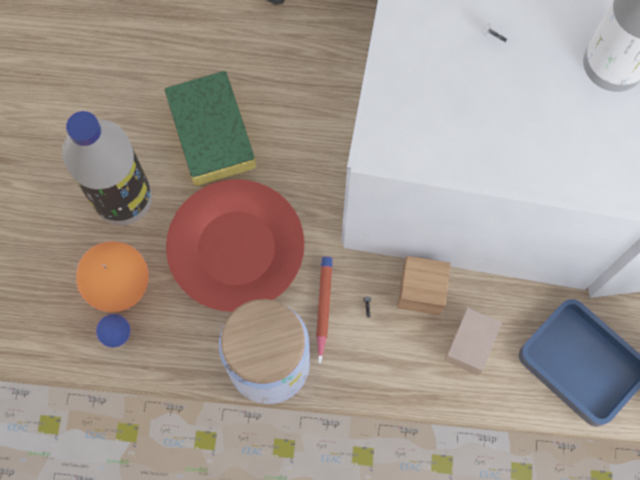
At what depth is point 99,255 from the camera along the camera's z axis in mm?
991

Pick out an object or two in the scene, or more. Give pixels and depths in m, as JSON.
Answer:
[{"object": "plate", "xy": [234, 244], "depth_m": 1.060}, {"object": "jar", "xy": [265, 351], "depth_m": 0.899}]

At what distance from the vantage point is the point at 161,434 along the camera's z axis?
188.3cm

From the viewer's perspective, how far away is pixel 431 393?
1.02 metres

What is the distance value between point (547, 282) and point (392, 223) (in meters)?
0.21

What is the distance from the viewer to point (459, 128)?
2.816 feet

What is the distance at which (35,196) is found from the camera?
1080mm

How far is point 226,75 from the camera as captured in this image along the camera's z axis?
3.572 feet

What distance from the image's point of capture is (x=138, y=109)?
43.75 inches

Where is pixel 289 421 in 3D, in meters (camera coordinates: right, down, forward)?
(-0.059, 0.353, 1.891)

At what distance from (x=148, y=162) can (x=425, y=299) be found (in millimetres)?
348

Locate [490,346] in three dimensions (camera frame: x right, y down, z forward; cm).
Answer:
(17.5, 10.9, 99.9)

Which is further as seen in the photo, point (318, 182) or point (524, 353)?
point (318, 182)

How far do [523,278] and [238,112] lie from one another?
0.36m

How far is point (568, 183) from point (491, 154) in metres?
0.07

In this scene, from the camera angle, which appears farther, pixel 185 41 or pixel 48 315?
pixel 185 41

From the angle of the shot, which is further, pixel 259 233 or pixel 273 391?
pixel 259 233

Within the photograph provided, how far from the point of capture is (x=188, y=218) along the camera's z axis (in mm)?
1059
